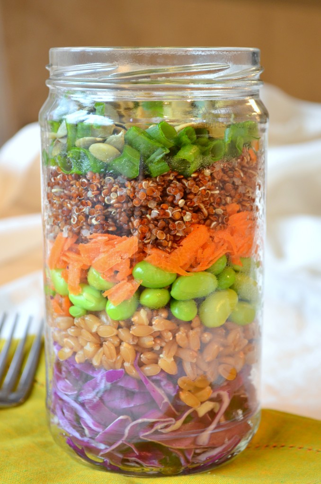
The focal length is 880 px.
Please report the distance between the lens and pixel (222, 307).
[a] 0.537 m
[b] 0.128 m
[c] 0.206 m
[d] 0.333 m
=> [d] 0.333 m
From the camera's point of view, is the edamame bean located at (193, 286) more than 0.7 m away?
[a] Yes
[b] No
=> [b] No
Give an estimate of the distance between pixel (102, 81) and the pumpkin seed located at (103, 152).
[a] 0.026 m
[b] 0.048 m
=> [a] 0.026 m
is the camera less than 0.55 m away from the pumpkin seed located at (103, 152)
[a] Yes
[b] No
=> [a] Yes
